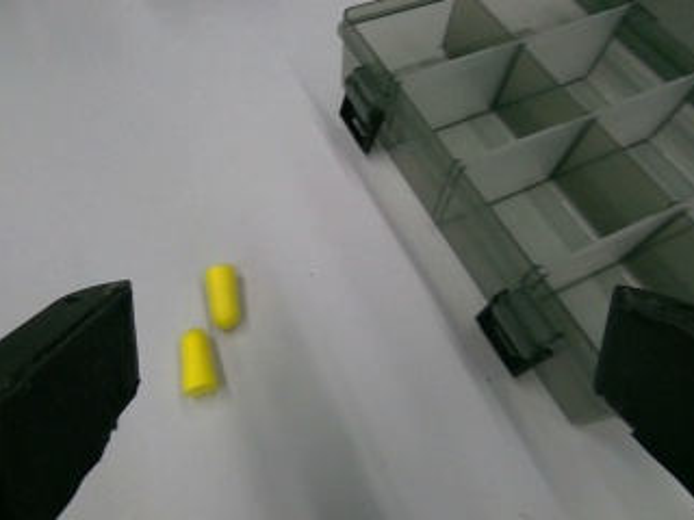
**Depth check: which is nearer the camera, the point at [556, 96] or the point at [37, 61]?
a: the point at [556, 96] b: the point at [37, 61]**
a

**How far is the point at [322, 328] from me, looking through this camera?
a: 0.80 m b: 0.19 m c: 0.09 m d: 0.39 m**
b

**When you look at this picture and think about how far things are from the camera, which would you say is nearer, the point at [634, 237] or the point at [679, 74]?
a: the point at [679, 74] b: the point at [634, 237]**
b

**What distance is the point at [291, 133] from the camera at?
a: 0.06 m b: 0.15 m c: 0.09 m d: 0.23 m**
d

**I'd like the distance from the camera to the point at [530, 222].
a: 0.13 m b: 0.05 m c: 0.22 m d: 0.08 m**
c

